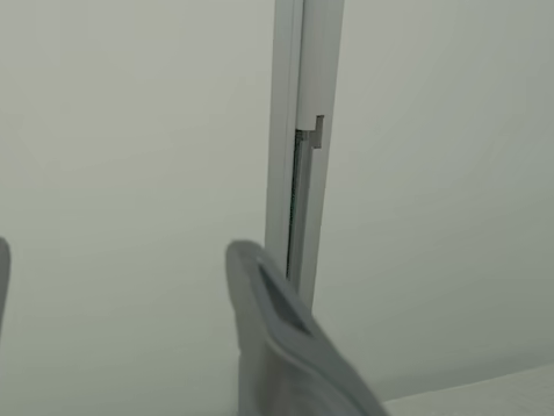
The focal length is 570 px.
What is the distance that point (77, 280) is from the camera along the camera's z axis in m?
0.556

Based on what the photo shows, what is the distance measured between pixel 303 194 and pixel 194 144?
0.140 meters

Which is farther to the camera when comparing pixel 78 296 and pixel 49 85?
pixel 78 296

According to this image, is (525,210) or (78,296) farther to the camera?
(525,210)

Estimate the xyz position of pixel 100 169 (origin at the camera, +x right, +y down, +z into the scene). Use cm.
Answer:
(-16.6, -3.7, 52.9)

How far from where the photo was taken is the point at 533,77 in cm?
68.9

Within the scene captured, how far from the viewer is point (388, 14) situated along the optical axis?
0.598 meters

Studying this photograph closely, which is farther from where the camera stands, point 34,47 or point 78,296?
point 78,296

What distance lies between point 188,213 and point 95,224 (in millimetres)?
96

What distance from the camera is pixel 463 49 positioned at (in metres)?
0.645

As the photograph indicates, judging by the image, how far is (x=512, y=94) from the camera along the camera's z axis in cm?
68.7

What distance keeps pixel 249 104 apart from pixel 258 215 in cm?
11.9

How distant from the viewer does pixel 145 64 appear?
51.4 cm

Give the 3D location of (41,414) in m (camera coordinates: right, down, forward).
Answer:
(-0.256, 0.231, 0.591)

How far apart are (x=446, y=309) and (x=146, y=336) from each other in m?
0.376

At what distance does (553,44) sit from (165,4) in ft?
1.381

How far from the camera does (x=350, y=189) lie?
2.146 ft

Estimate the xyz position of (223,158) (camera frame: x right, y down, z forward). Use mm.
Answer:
(-53, -49, 578)

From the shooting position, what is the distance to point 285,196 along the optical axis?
2.053ft

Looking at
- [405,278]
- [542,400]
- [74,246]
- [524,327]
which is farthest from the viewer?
[524,327]

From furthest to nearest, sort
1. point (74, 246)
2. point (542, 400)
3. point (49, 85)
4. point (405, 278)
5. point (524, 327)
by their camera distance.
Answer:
point (524, 327), point (405, 278), point (74, 246), point (49, 85), point (542, 400)

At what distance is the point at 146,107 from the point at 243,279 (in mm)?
459

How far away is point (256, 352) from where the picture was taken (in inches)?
3.42
